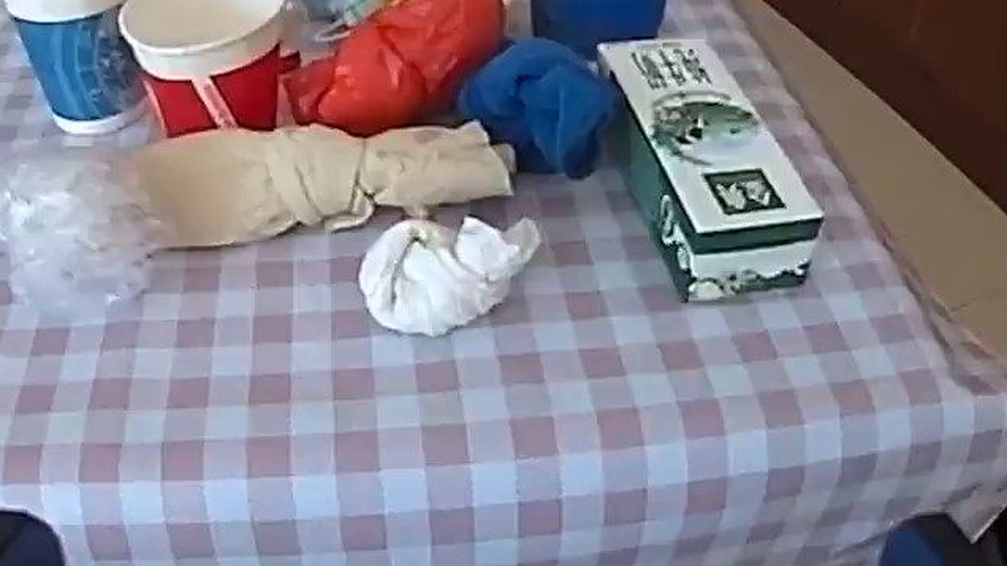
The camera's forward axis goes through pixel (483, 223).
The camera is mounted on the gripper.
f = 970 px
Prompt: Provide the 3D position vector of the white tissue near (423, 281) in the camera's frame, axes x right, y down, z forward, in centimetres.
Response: (-1.3, 1.4, 34.1)

